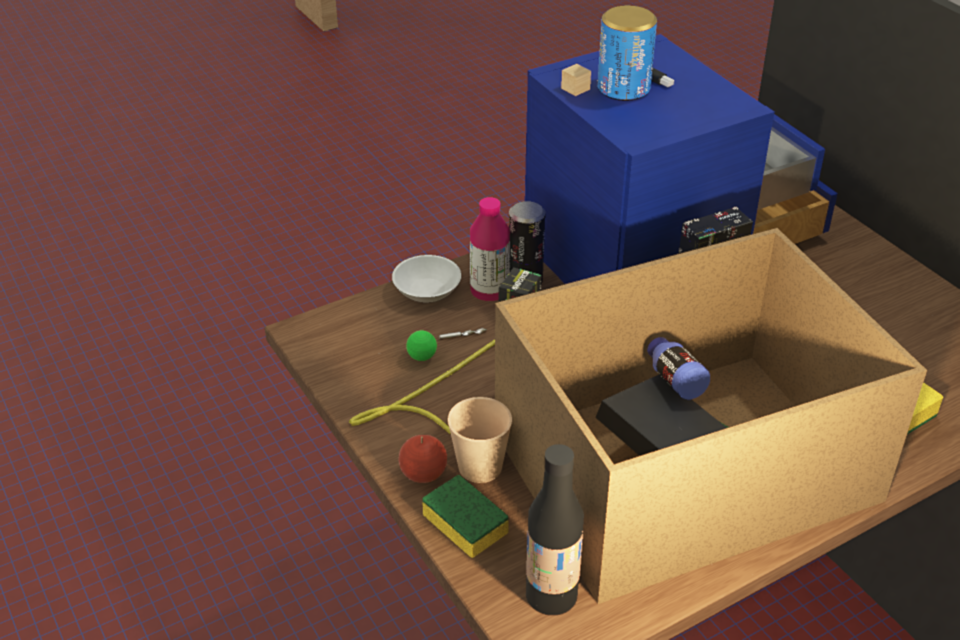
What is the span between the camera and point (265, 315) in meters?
2.919

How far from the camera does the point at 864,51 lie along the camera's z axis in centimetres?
181.9

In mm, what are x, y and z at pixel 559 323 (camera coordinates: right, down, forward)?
(99, 4, 1496)

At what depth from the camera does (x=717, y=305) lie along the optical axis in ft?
5.231

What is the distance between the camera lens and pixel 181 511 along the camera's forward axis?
95.96 inches

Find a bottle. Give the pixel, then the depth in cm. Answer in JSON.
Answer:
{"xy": [554, 537], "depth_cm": 127.2}

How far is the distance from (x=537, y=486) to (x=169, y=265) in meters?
1.858

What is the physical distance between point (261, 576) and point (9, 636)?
18.34 inches

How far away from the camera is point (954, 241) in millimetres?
1791

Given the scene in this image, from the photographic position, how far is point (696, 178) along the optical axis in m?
1.632

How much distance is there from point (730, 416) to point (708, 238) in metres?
0.240

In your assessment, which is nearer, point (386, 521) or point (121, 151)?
point (386, 521)

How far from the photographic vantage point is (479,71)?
386.9cm

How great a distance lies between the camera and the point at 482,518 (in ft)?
4.689

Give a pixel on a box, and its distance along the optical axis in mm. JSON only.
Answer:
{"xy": [655, 417], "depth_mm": 1468}

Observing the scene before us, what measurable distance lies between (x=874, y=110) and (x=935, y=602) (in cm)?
88.4

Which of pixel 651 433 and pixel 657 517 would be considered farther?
pixel 651 433

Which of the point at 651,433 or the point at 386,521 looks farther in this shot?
the point at 386,521

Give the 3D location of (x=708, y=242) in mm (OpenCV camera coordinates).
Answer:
(304, -103, 1591)
